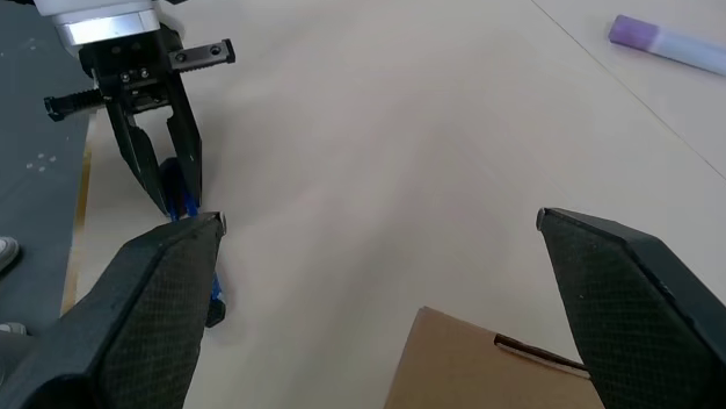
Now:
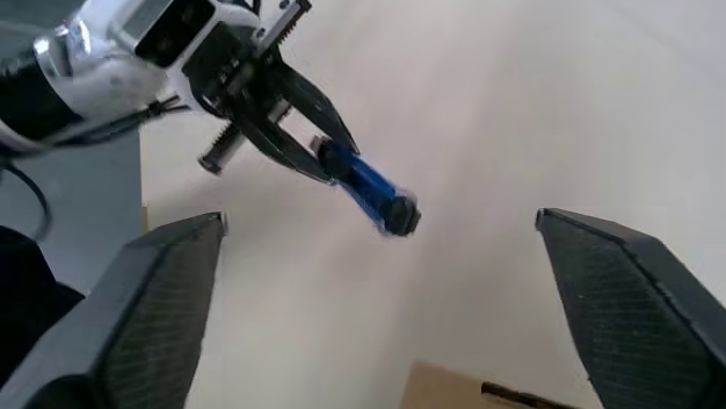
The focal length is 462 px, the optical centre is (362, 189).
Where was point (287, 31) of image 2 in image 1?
moved
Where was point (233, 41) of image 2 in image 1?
moved
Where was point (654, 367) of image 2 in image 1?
on the gripper
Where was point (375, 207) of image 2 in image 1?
moved
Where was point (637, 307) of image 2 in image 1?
on the gripper
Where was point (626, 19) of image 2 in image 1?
[608, 76]
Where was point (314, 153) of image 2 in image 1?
moved
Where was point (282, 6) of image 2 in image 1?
moved
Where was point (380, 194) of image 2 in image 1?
moved
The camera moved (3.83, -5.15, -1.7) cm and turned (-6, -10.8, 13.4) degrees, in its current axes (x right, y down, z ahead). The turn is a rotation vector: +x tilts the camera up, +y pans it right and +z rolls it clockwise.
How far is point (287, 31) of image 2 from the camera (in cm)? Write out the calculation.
Same point in image 1: it moved, so can't triangulate
Estimated depth ≈ 22.7 cm
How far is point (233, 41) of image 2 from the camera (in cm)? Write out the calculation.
Same point in image 1: it moved, so can't triangulate
Estimated depth ≈ 21.5 cm
